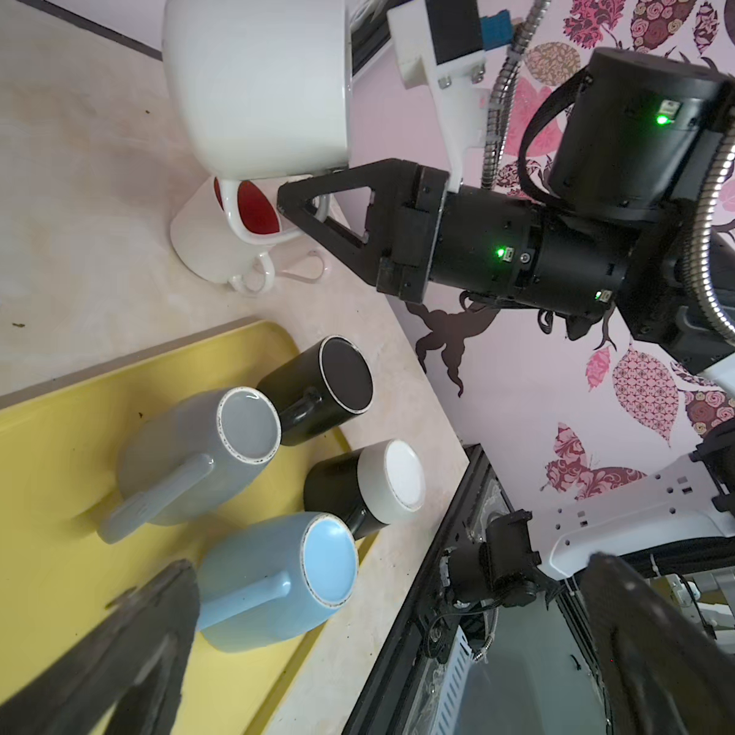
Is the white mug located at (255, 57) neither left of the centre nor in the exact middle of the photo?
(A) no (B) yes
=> (A)
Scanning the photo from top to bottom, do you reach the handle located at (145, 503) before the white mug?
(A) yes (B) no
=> (B)
